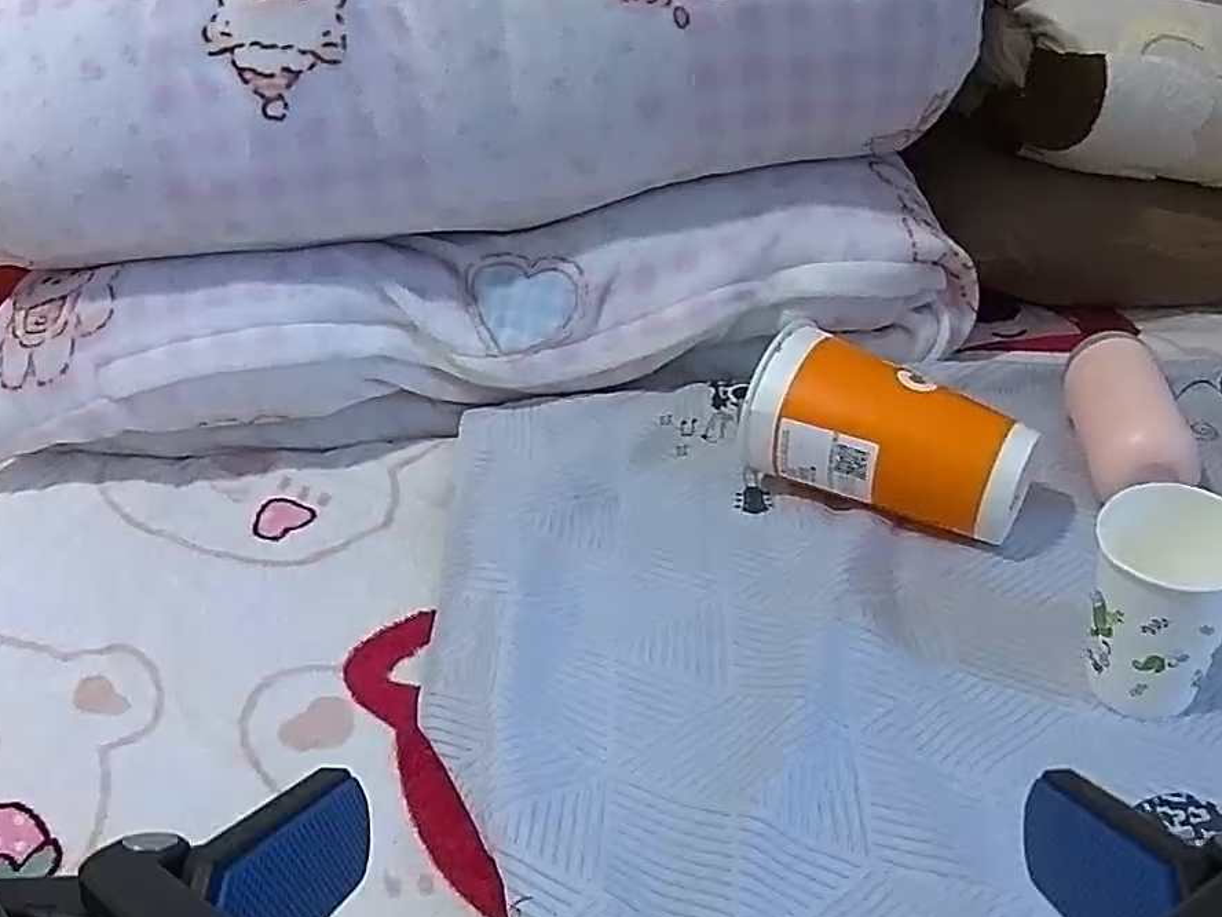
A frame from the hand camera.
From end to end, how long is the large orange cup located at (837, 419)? roughly 0.138m
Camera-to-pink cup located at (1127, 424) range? roughly 0.490m
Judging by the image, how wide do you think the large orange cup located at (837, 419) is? roughly 0.068m
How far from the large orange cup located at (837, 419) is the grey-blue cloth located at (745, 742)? roughly 0.167m
